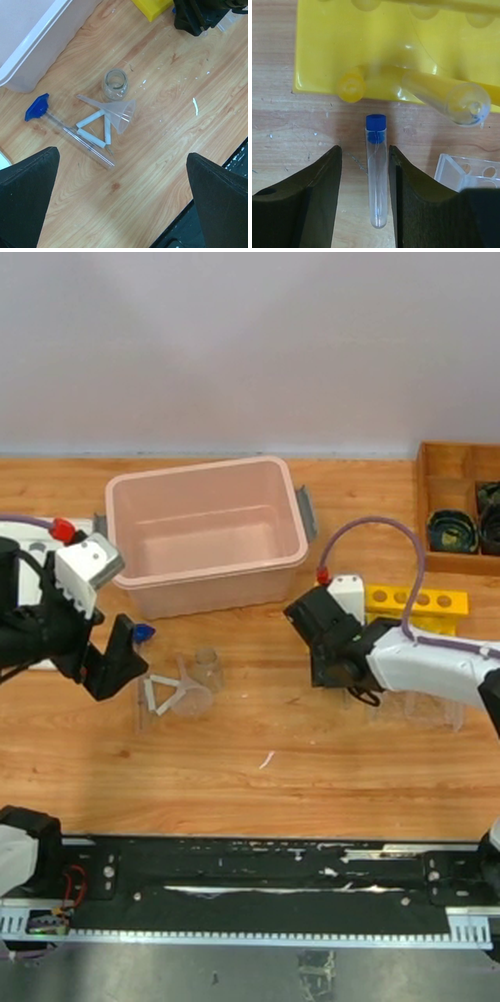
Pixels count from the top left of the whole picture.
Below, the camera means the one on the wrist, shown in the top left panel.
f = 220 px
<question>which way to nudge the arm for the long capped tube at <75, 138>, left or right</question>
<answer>Horizontally, the long capped tube at <75, 138> is offset from the gripper to the left.</answer>
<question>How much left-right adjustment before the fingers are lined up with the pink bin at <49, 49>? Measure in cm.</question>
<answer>The left-right offset of the pink bin at <49, 49> with respect to the end effector is 11.5 cm left.</answer>
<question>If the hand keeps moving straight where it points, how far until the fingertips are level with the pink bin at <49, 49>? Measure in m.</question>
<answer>The remaining forward travel before the fingers are even with the pink bin at <49, 49> is 0.224 m.</answer>
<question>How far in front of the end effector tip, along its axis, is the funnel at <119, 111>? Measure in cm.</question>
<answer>The funnel at <119, 111> lies ahead of the gripper tips, along the gripper axis, by 19.3 cm.</answer>
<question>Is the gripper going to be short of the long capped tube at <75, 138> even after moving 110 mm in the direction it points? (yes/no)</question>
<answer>yes</answer>
